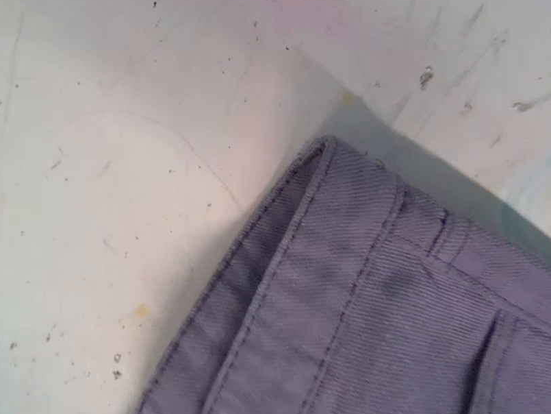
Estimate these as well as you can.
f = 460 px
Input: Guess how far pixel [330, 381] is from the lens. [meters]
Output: 0.188 m
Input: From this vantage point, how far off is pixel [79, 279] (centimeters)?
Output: 19.0 cm
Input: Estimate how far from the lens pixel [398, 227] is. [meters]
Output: 0.181 m
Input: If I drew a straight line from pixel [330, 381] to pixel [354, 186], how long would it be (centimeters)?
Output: 7.3 cm
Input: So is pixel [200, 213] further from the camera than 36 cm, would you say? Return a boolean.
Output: false
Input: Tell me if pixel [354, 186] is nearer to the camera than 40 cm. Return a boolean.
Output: true
